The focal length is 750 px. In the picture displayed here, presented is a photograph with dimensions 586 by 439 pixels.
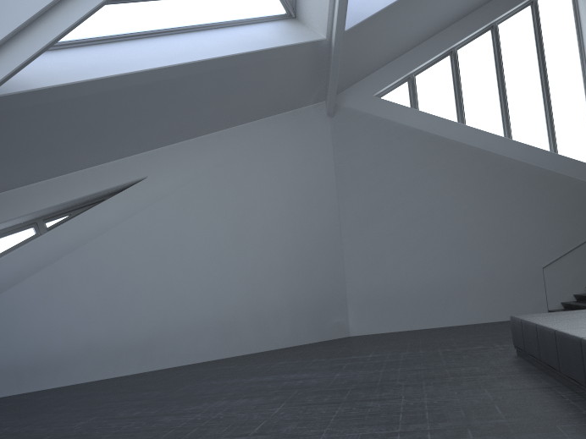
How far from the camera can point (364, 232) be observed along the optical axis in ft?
62.3

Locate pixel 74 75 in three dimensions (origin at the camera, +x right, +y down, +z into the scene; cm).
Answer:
(-359, -237, 1238)

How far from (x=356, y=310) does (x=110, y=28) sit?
913 centimetres

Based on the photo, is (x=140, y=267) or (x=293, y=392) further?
(x=140, y=267)

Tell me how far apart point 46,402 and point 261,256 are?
22.4 ft

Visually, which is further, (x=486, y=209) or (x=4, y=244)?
(x=486, y=209)

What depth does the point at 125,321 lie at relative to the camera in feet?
44.9

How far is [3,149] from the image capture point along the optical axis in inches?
472

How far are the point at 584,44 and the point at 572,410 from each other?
1700 centimetres

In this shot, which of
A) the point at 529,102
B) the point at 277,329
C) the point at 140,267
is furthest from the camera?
the point at 529,102

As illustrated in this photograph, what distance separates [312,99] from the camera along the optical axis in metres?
18.6

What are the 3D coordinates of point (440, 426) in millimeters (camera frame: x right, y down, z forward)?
(1202, 1684, 6138)

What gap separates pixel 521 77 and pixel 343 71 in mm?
5467

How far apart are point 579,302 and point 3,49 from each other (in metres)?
14.4

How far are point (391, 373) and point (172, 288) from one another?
5799 mm

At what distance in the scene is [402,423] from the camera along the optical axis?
6.44 metres

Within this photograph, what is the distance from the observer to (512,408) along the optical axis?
666 cm

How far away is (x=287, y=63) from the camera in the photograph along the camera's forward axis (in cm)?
1668

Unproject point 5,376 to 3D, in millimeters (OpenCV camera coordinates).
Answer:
(-4433, 2425, 11860)

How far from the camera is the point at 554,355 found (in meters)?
7.86

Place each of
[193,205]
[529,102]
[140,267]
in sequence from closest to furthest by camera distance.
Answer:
[140,267] < [193,205] < [529,102]

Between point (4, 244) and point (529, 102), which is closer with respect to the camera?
point (4, 244)

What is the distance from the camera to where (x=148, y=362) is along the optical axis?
1395 cm
